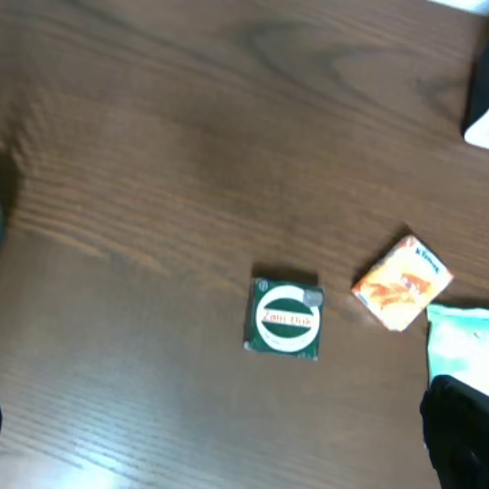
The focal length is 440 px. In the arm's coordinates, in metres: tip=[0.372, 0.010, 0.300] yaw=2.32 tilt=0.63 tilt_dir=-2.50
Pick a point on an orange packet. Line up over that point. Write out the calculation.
Orange packet: at (408, 279)
Going straight down, the gripper lands at: (175, 339)
Offset right in the image ~ 0.203 m
Offset up in the image ~ 0.055 m
Image right, in the arm's axes = (cos(yaw), sin(yaw)) = (cos(2.32), sin(2.32)) = (-0.681, 0.732)
Image up, in the arm's axes = (-sin(yaw), cos(yaw)) = (-0.732, -0.681)
Move = offset right * image right + offset up * image up = 0.203 * (-0.681, 0.732) + 0.055 * (-0.732, -0.681) = (-0.179, 0.111) m
New position = tip + move = (0.372, 0.010) + (-0.179, 0.111) = (0.193, 0.121) m
Length of the move = sqrt((-0.179)**2 + 0.111**2) = 0.211 m
Lined up before the move (within 0.02 m)? 0.211 >= 0.02, so no
